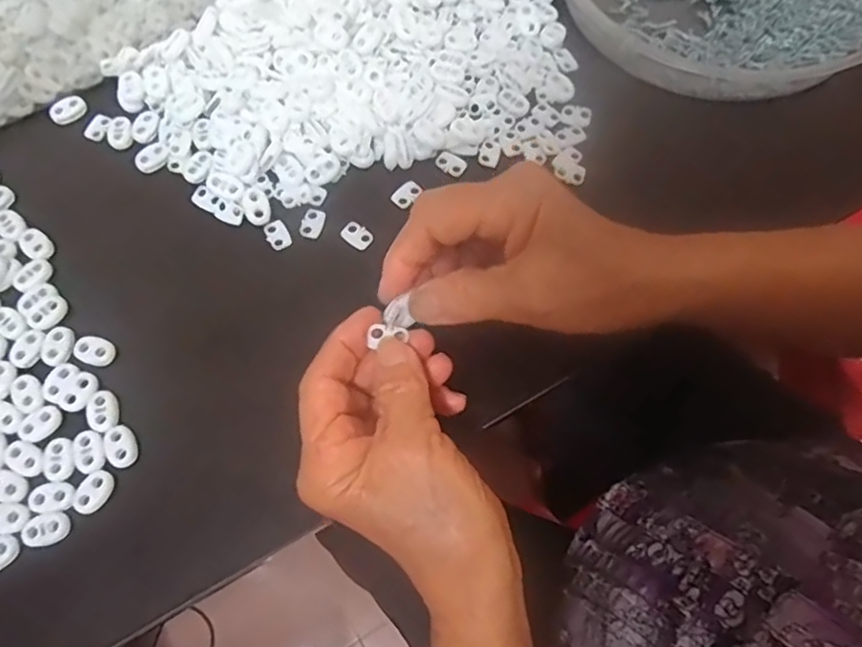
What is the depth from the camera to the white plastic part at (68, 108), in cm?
37.3
